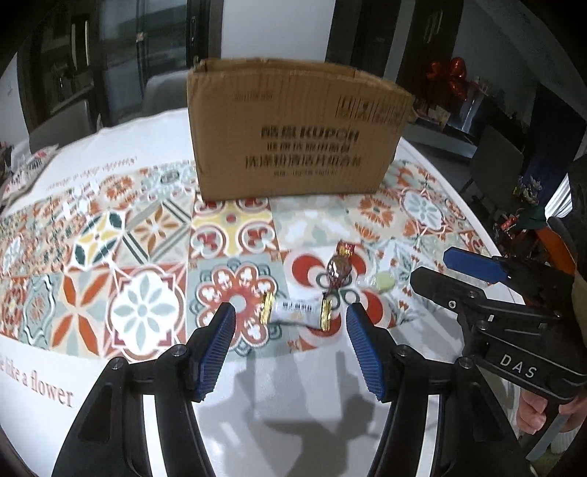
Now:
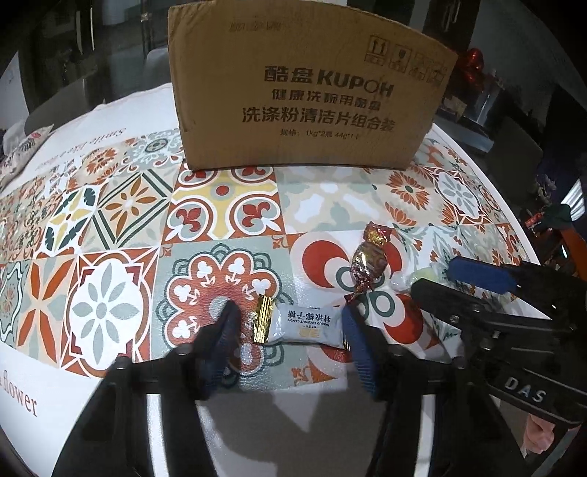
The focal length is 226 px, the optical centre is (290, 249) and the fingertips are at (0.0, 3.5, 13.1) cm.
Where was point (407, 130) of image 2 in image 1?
[373, 163]
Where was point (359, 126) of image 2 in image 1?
[333, 164]
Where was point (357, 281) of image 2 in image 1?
[330, 282]
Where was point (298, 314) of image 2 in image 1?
[289, 305]
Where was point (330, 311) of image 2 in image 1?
[312, 303]
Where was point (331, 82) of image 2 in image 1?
[311, 135]
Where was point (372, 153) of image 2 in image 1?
[346, 183]
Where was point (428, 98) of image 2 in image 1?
[390, 136]
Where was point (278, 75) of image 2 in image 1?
[271, 132]
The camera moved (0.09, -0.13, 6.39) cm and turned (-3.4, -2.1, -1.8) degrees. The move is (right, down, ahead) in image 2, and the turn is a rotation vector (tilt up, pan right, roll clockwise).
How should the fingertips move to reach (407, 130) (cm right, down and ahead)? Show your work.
Match in image 1: (373, 163)
Lens distortion: too large to triangulate
Depth by eye ≈ 17.3 cm
Right of the camera ≈ 11.2 cm
Down from the camera ≈ -11.4 cm
From the fingertips = (right, down, depth) - fingertips = (11.2, -11.4, 17.3) - (0.0, 3.5, 13.1) = (11.2, -14.9, 4.2) cm
Is that point where the fingertips would close? no
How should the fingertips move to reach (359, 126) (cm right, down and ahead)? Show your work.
Match in image 1: (333, 164)
Lens distortion: too large to triangulate
Depth by eye ≈ 16.8 cm
Right of the camera ≈ 5.9 cm
Down from the camera ≈ -10.7 cm
From the fingertips = (right, down, depth) - fingertips = (5.9, -10.7, 16.8) - (0.0, 3.5, 13.1) = (5.9, -14.2, 3.7) cm
Is that point where the fingertips would close? no
